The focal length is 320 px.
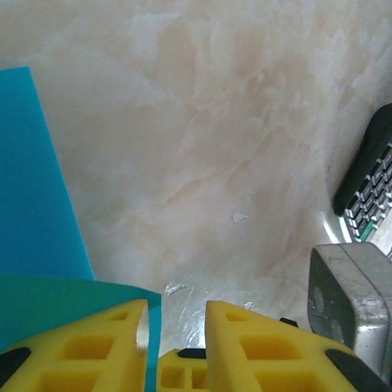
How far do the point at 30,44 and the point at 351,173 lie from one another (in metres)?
0.264

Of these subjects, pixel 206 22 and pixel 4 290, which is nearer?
pixel 4 290

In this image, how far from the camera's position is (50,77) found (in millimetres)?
85

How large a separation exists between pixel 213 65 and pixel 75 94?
62mm

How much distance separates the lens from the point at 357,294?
105 millimetres

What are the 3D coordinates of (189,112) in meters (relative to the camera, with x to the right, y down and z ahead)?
(-0.003, -0.033, 0.128)

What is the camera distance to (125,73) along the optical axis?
0.102 meters

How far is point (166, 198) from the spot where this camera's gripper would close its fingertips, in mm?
51

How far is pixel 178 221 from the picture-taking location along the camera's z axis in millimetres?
140

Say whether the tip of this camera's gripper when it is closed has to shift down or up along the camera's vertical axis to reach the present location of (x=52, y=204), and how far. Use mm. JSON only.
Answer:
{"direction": "up", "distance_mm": 33}

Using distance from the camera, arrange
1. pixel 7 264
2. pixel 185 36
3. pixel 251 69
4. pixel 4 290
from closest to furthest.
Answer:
pixel 4 290, pixel 7 264, pixel 185 36, pixel 251 69

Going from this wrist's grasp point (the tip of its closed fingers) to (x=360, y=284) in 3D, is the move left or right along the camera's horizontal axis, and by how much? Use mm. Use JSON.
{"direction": "right", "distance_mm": 60}

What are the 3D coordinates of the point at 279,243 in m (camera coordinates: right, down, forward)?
(0.057, 0.032, 0.222)

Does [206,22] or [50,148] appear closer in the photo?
[50,148]

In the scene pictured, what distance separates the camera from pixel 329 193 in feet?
0.877

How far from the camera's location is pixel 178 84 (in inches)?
4.71

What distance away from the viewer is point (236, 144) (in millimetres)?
157

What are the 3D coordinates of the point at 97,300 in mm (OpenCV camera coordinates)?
(-25, 27, 80)

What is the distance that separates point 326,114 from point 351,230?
0.130 meters

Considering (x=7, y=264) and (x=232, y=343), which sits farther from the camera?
(x=7, y=264)

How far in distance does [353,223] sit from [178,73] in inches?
9.38

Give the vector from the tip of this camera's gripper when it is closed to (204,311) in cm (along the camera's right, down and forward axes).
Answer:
(1.0, 2.8, 8.2)

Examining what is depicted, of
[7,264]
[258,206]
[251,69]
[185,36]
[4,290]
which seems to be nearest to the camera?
[4,290]

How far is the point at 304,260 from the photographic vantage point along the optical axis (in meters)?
0.266

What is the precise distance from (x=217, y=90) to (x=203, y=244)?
0.072m

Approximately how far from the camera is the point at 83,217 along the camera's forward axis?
0.104 m

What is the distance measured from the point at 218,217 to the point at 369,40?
7.46 inches
